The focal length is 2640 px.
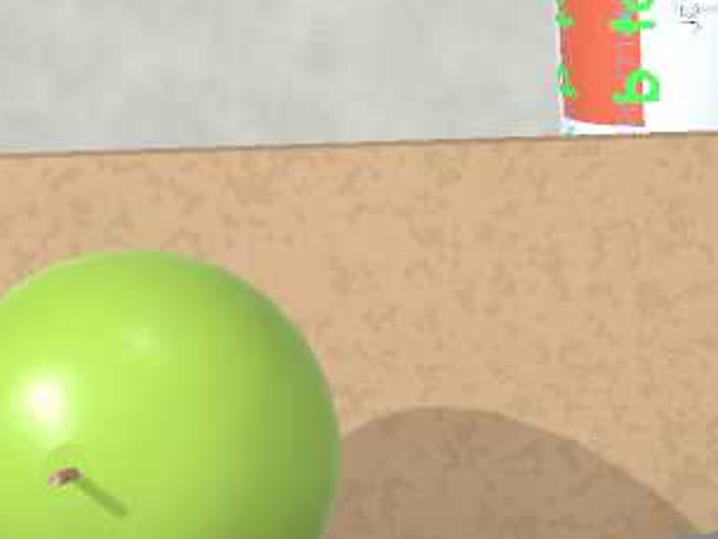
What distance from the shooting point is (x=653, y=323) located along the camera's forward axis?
58.1 cm

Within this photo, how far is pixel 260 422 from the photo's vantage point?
497 millimetres

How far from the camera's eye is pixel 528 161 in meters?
0.579

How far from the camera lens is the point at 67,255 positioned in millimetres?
606

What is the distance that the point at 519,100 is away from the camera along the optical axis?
2.785 metres

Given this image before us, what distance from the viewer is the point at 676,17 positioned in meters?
0.647
